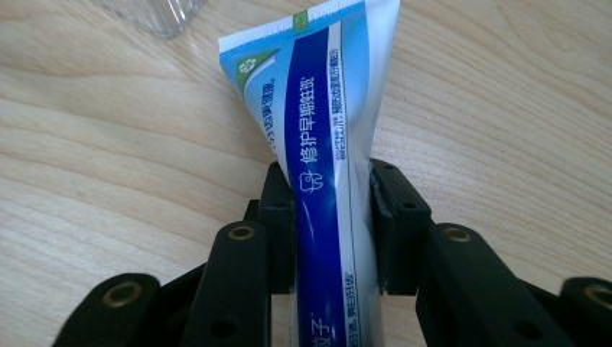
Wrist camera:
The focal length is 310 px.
Input: how far away is the spot at pixel (443,288) from the camera in this shot
Output: 6.3 cm
Input: For the log: distance between the spot at pixel (237,211) and the toothpaste tube at (328,136)?
Output: 5.2 cm
Input: Depth to the toothpaste tube at (328,136), please.
Output: 7.7 cm
Input: Who is nearer to the camera, the spot at pixel (345,177) or the spot at pixel (237,211)?
Output: the spot at pixel (345,177)
